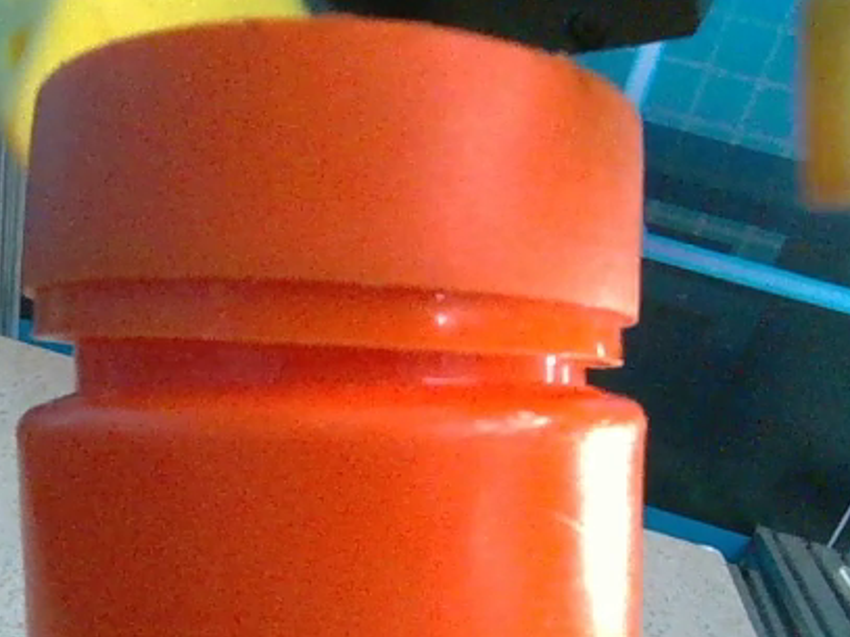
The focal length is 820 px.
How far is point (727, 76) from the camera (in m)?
0.579
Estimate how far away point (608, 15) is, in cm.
12.4
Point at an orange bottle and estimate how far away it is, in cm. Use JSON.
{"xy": [333, 487], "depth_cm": 4.7}
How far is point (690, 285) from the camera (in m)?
0.641
